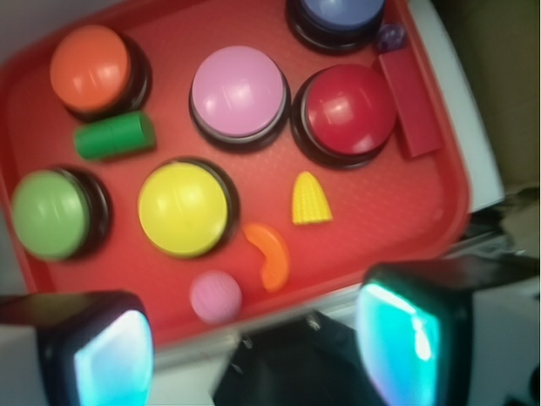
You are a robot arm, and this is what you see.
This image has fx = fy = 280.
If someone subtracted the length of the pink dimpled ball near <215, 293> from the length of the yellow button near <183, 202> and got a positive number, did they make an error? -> no
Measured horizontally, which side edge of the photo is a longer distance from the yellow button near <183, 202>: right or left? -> right
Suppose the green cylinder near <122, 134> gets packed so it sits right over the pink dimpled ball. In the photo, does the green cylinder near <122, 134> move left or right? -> right
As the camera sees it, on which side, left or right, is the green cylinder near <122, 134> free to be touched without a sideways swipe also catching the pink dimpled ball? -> left
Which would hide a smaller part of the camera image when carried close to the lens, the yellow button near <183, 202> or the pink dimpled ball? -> the pink dimpled ball
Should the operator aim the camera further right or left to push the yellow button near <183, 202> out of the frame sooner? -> right
